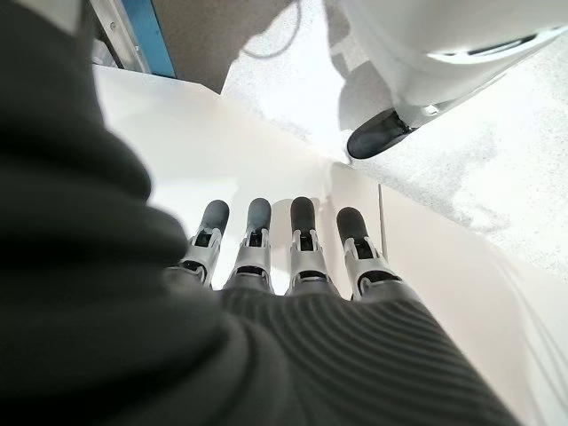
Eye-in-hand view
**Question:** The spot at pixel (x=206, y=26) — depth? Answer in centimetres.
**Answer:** 59.1

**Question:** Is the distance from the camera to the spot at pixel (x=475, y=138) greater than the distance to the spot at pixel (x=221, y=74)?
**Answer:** No.

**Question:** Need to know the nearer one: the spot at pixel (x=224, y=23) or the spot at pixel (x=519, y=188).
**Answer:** spot at pixel (x=519, y=188)

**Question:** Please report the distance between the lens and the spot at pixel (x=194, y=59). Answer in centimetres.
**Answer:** 63.0

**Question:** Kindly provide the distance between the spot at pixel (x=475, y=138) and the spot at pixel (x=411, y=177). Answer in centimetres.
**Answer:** 12.2

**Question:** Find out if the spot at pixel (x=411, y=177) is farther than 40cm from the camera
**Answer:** Yes.

